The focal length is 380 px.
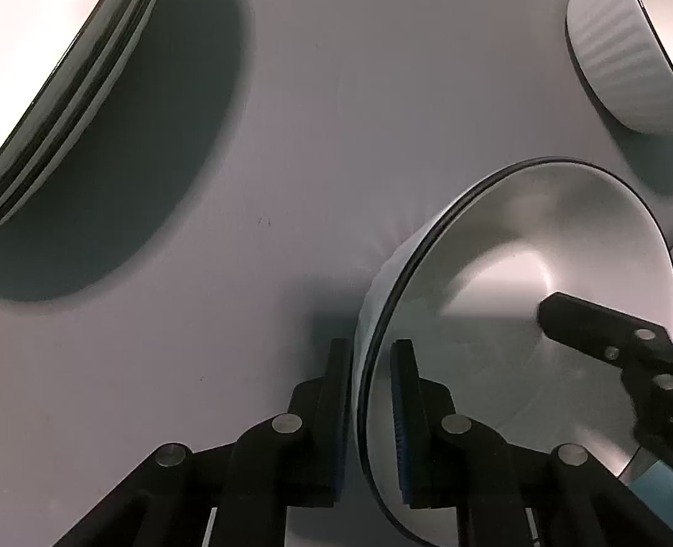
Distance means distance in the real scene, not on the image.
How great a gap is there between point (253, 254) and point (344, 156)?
49mm

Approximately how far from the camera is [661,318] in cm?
10.3

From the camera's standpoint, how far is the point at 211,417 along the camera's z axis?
0.14 meters

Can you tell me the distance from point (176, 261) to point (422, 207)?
9.5cm

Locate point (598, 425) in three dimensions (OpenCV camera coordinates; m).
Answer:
(0.098, 0.061, 0.113)

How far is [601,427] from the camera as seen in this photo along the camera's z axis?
111 millimetres

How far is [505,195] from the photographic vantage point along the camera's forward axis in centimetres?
10.8

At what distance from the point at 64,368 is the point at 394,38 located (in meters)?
0.20

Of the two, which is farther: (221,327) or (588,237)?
(221,327)

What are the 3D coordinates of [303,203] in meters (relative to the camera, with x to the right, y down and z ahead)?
(-0.012, -0.025, 0.137)

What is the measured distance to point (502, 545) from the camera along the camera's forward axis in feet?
0.14

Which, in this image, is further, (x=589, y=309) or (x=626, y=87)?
(x=626, y=87)

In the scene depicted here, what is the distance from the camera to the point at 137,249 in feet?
0.42

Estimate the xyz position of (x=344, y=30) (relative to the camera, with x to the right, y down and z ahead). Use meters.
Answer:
(0.001, -0.099, 0.134)

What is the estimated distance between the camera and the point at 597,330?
0.308ft

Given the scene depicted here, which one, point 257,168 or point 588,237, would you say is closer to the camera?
point 588,237

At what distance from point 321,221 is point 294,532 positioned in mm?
139

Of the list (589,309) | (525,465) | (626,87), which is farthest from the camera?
(626,87)

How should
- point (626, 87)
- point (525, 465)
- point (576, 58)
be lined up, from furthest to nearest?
point (576, 58) > point (626, 87) > point (525, 465)

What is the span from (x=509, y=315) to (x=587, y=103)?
12.9 centimetres

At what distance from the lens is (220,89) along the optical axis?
12.8 centimetres

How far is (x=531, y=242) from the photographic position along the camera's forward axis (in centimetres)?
12.1

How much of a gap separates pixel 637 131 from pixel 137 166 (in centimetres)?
25.0
